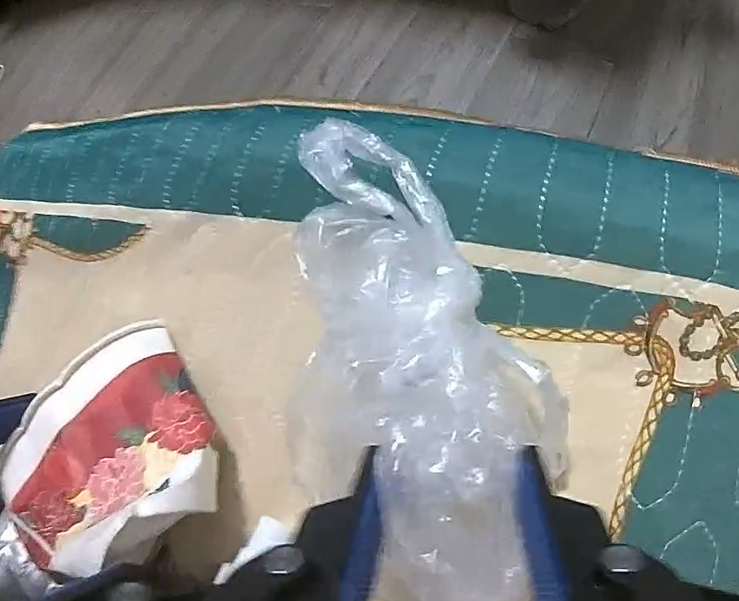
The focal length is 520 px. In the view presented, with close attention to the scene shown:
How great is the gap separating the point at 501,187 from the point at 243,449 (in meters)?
0.122

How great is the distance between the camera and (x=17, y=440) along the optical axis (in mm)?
155

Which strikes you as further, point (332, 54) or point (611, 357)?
point (332, 54)

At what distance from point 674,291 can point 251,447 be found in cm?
14.5

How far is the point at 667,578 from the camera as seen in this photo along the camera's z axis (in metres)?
0.061

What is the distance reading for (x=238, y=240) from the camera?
188mm

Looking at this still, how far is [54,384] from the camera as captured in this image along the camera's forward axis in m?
0.163

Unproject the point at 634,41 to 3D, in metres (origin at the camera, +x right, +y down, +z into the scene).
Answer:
(0.277, -0.294, 0.460)

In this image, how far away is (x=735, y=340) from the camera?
0.407ft

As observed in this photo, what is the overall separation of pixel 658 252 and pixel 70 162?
0.901ft

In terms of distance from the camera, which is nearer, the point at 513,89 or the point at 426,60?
the point at 513,89

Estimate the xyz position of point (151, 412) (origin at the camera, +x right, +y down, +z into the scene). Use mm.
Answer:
(-74, 35, 159)

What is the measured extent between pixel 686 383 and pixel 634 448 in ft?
0.081

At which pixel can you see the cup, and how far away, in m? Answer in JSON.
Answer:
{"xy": [117, 454], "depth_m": 0.151}

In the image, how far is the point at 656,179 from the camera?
14.4 centimetres

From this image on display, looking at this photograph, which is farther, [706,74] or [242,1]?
[242,1]

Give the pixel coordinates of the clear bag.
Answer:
(402, 329)

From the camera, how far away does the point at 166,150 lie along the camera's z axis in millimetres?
212

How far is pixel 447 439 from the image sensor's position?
0.114 m
